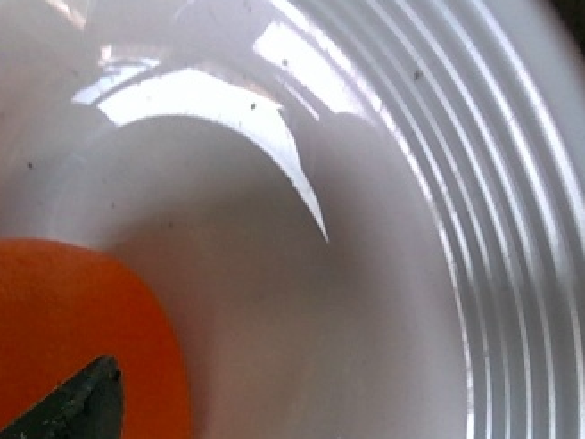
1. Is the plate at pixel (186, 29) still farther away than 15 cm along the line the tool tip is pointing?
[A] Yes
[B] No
[B]
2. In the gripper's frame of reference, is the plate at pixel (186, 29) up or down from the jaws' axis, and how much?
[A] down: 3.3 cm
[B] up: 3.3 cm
[B]
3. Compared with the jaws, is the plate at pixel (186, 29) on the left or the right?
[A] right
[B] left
[B]
